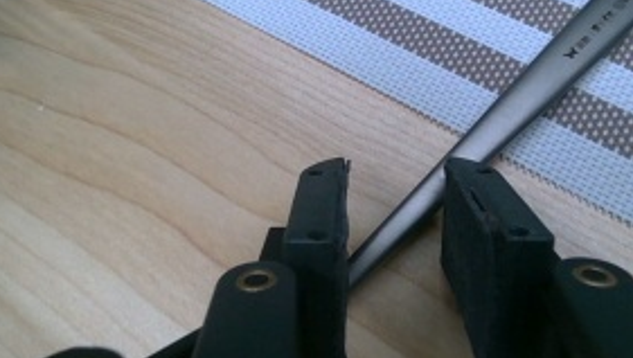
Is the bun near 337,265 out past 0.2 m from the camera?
I can't find the bun in this picture.
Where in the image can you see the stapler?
I can't answer that: there isn't a stapler in the photo.
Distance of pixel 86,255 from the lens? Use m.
about 0.124 m
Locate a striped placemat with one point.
507,19
